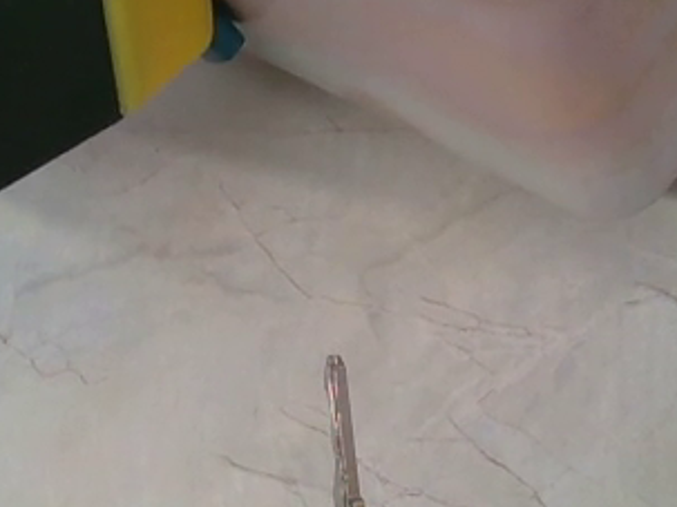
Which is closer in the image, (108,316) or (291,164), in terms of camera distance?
(291,164)

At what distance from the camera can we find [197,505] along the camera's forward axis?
0.780 feet

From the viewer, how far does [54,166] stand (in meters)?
0.337

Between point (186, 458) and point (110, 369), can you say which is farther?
point (110, 369)

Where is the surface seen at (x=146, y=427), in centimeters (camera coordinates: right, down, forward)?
(-5.7, 5.2, 26.0)

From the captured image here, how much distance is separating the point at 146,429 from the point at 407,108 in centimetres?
12.7

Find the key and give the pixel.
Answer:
(342, 458)

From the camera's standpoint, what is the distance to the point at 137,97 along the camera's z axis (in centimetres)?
19.0

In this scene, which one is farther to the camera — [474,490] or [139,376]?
[139,376]

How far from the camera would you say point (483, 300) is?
0.689 ft

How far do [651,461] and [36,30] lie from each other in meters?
0.150

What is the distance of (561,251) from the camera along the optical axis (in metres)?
0.203

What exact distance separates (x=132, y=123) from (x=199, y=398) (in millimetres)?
115

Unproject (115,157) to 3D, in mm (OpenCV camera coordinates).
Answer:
(-80, -34, 316)

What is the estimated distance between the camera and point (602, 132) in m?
0.151

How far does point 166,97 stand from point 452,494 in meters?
0.180

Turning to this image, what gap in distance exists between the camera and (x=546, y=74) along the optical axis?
0.136 meters

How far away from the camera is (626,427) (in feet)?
0.590
